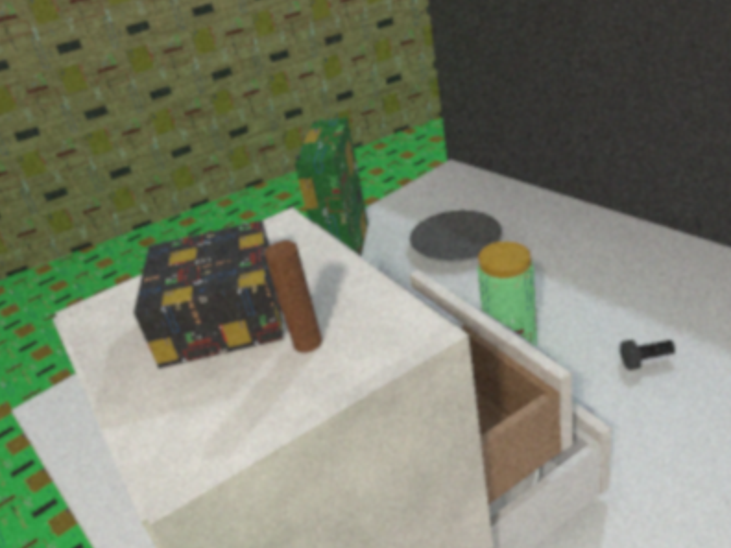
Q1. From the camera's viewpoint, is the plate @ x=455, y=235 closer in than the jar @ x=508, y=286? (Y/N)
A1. N

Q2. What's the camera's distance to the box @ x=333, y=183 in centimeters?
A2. Maybe 105.2 cm.

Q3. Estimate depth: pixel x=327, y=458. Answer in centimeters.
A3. Somewhere near 43.4 cm.

